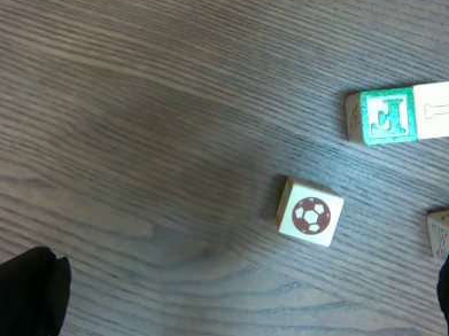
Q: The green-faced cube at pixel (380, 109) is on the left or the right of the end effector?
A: right
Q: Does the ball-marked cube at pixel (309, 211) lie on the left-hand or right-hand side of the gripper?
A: right
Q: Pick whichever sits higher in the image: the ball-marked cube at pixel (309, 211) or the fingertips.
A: The ball-marked cube at pixel (309, 211).
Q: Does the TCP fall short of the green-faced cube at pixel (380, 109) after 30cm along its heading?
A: No.
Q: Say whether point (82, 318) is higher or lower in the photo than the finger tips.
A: Lower.
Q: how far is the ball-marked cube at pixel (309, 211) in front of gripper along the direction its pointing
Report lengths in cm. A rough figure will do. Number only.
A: 10
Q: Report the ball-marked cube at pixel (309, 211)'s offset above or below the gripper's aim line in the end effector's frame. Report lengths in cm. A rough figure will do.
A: down 6
